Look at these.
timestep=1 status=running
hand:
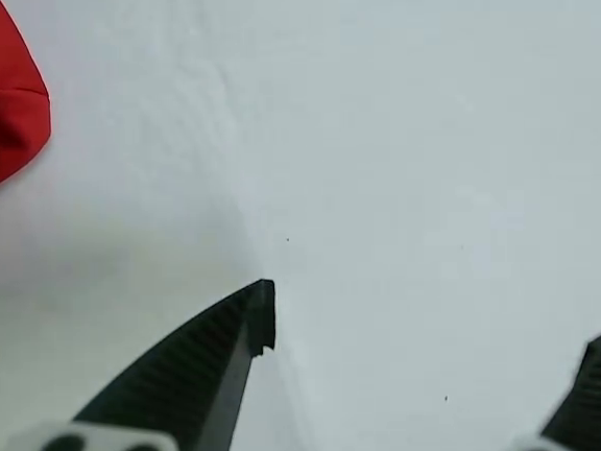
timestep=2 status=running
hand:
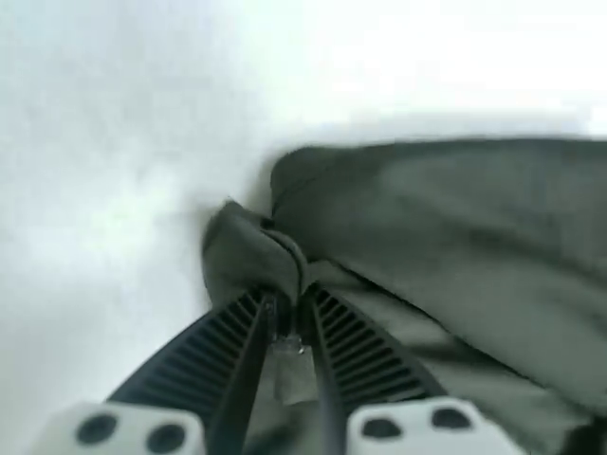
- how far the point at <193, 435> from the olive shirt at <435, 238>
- 12.8 cm
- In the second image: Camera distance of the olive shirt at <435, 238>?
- 17.4 cm
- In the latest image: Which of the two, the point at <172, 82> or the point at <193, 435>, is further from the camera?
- the point at <172, 82>
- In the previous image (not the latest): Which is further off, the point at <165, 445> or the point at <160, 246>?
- the point at <160, 246>
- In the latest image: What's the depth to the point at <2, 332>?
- 17.6 cm
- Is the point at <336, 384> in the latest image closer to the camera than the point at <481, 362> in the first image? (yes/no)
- yes
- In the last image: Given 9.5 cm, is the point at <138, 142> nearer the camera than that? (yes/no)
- no
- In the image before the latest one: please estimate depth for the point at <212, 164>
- 22.6 cm
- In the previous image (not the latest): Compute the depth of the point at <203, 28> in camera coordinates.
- 22.7 cm
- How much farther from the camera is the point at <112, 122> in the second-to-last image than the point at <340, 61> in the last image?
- 5.6 cm
